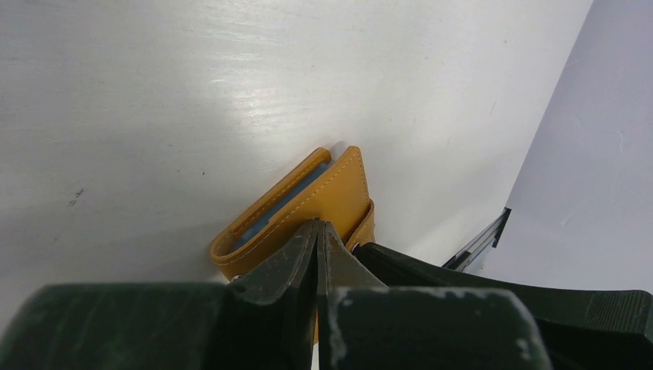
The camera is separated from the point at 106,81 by 0.083 m.
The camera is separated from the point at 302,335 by 0.082 m.
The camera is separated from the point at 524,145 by 0.544 m.
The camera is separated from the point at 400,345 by 0.030 m.
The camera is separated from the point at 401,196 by 0.251 m.
